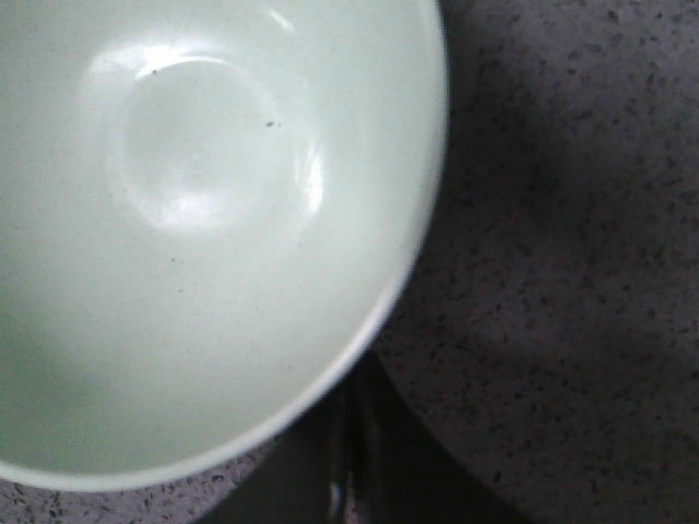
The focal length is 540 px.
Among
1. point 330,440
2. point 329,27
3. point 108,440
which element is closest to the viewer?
point 330,440

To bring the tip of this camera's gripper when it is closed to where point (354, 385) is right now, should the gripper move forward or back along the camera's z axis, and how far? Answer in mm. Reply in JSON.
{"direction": "back", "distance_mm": 19}

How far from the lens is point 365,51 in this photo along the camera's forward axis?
117 mm

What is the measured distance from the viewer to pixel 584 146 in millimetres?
136

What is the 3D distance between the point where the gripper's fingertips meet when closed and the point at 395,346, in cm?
2.9

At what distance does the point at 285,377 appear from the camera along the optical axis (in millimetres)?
105

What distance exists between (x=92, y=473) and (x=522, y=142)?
4.73 inches

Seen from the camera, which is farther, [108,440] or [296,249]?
[296,249]

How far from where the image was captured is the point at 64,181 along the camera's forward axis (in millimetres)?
147

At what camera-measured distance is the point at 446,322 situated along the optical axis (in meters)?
0.141

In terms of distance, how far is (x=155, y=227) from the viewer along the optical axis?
5.82 inches

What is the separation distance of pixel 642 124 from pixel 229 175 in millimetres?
106

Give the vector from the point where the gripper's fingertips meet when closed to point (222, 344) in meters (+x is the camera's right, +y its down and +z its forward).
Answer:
(-0.033, -0.009, 0.013)

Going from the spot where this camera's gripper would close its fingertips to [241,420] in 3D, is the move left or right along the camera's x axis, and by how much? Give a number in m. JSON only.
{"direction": "left", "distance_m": 0.022}

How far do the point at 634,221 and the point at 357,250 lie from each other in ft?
0.233

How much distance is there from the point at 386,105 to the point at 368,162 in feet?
0.048

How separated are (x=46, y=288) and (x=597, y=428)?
0.143 metres

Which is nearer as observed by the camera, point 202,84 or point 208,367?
point 208,367

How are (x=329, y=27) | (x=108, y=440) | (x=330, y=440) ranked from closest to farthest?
(x=330, y=440) < (x=108, y=440) < (x=329, y=27)

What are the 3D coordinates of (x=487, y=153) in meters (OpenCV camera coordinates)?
(0.037, -0.025, 0.139)

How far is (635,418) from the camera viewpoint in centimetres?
13.4

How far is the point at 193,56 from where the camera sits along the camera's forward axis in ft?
0.477

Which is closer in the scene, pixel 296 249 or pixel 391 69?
pixel 391 69

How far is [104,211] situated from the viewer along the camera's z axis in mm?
148

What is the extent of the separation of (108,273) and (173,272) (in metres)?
0.017

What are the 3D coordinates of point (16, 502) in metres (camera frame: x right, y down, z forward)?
(-0.098, 0.075, 0.160)

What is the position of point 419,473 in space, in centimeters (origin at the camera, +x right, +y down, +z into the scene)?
(1.0, 2.9, 7.0)
